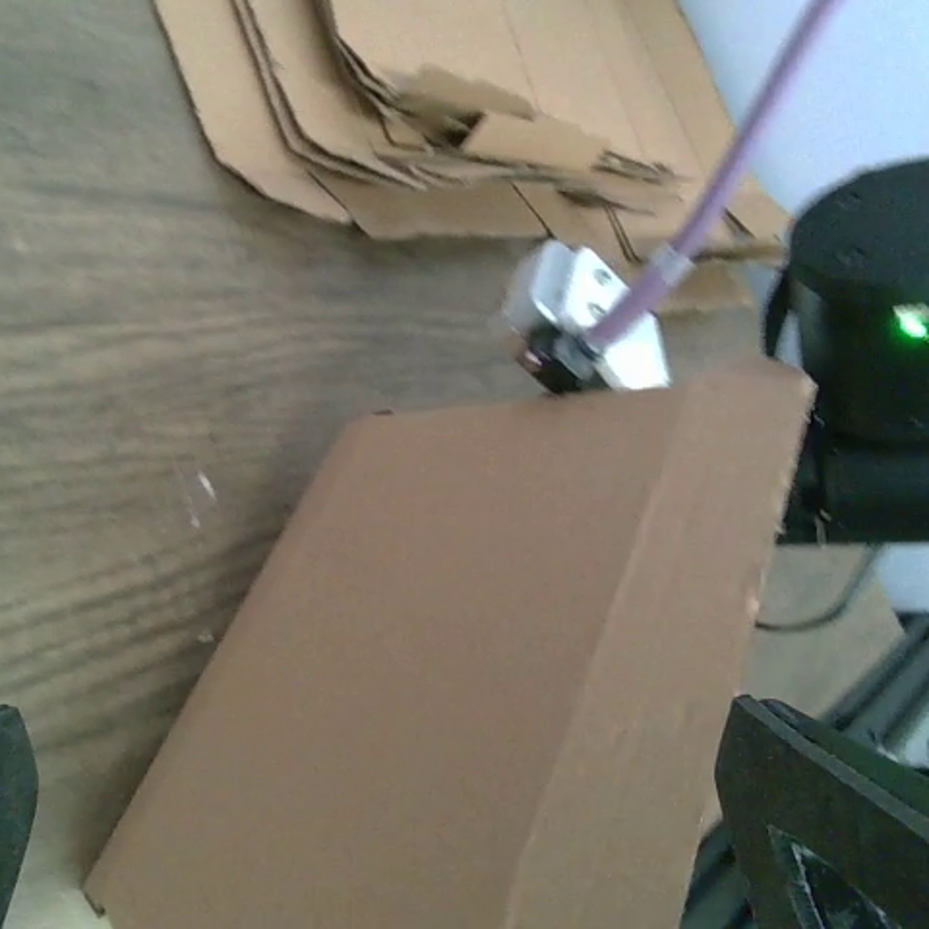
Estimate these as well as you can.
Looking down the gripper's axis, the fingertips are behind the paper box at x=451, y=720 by 3.1 inches.
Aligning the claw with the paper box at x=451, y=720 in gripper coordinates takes 0.8 inches right and 2.7 inches down.
